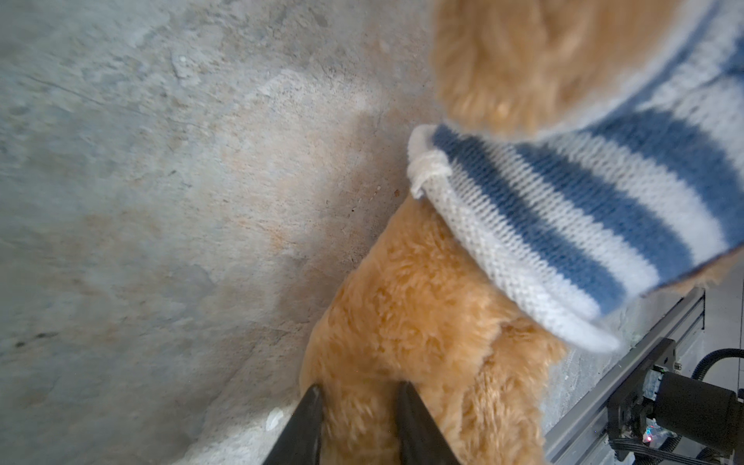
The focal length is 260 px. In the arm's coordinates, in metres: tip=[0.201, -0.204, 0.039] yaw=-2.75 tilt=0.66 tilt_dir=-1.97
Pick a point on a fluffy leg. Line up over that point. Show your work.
Fluffy leg: pixel (423, 322)
Spot straight below the gripper: (357, 397)
Offset right in the picture ~ 0.013 m
Offset up in the picture ~ 0.028 m
Picture right, in the arm's axes = (cos(yaw), sin(yaw)) = (cos(-2.75), sin(-2.75)) = (-0.924, -0.382)
Picture up, in the arm's axes = (-sin(yaw), cos(yaw)) = (0.382, -0.924)
Move = offset right * picture right + offset up * picture up = 0.013 * (-0.924, -0.382) + 0.028 * (0.382, -0.924) = (-0.001, -0.031) m
Target = tip + move = (0.201, -0.204) + (-0.001, -0.031) = (0.200, -0.235) m
Length of the move = sqrt((-0.001)**2 + (-0.031)**2) = 0.031 m
Already lined up (within 0.02 m)? 0.031 >= 0.02, so no
